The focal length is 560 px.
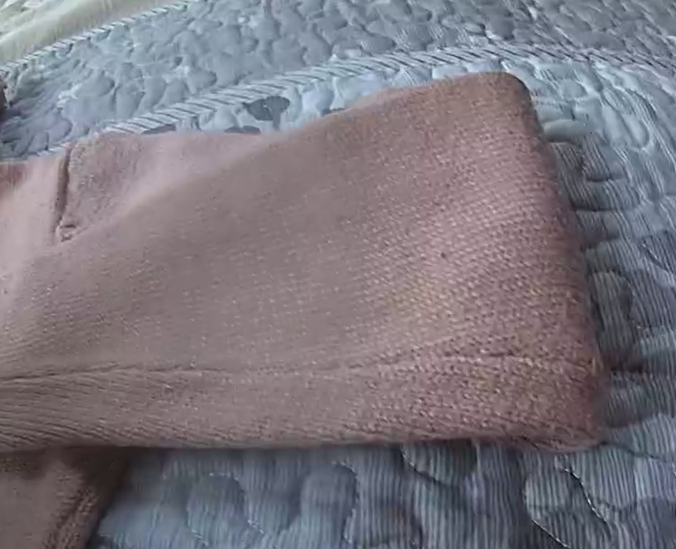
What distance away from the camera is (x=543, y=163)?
0.559 feet

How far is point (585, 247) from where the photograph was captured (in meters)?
0.19

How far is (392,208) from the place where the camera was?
0.585ft

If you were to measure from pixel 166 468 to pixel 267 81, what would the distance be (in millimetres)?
216

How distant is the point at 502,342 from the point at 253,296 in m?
0.08

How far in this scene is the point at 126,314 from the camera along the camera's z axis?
188 mm

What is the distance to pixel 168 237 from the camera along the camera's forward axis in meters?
0.20

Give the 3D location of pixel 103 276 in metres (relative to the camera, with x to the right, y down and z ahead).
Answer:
(-0.089, -0.002, 0.201)

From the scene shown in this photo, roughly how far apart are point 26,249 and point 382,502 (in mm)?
212

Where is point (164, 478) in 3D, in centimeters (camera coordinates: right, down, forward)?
(-5.5, 6.4, 16.2)

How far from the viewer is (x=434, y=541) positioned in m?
0.14

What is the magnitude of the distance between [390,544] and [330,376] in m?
0.05

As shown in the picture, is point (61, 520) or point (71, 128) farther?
point (71, 128)

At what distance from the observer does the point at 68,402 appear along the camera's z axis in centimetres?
17.0

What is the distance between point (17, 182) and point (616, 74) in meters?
0.34

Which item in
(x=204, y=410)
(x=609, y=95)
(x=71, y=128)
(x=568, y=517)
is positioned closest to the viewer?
(x=568, y=517)

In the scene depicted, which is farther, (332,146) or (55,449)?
(332,146)

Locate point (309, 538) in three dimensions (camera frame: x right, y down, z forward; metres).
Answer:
(-0.006, 0.071, 0.139)

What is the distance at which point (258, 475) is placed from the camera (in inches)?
6.17

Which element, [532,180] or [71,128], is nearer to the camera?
[532,180]

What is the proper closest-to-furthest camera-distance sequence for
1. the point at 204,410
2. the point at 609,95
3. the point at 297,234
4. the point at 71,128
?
the point at 204,410 < the point at 297,234 < the point at 609,95 < the point at 71,128

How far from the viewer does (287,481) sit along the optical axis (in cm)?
15.3

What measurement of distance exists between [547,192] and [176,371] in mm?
130
